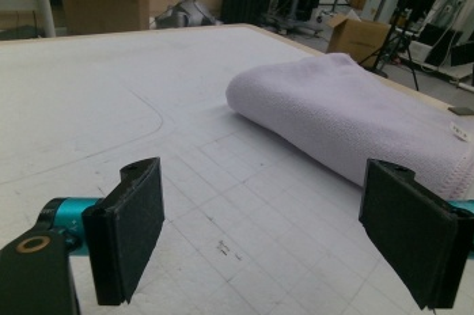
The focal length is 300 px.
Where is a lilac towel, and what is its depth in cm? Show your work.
Pixel: (351, 120)
Edges: (247, 70), (472, 176)
Span in pixels = √((472 − 247)² + (176 − 70)²) = 249 px
Real span ≈ 18.3 cm
Depth = focal length × real span ÷ span in pixels = 300 × 18.3 ÷ 249 = 22.0 cm
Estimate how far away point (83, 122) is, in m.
0.23
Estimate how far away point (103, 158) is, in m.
0.20
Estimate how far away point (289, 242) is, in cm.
17.2
